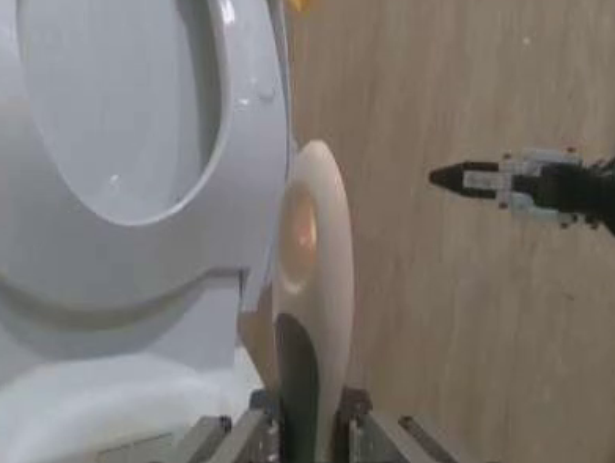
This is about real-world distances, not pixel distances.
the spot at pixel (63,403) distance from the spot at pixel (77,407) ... 1.2 cm
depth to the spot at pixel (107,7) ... 49.2 cm
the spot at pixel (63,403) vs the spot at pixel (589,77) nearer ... the spot at pixel (63,403)
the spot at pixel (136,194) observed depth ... 50.5 cm
